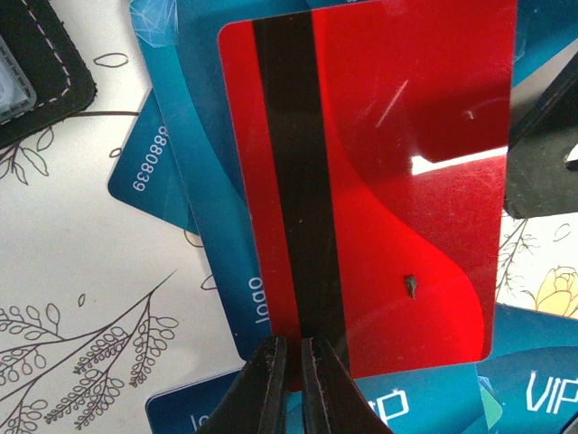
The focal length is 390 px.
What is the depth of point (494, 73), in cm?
7.5
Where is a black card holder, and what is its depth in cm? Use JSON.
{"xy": [26, 23], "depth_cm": 7.6}
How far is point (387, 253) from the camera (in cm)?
8.9
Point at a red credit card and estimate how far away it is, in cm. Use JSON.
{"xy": [367, 81], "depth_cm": 7.5}
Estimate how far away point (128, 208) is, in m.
0.088
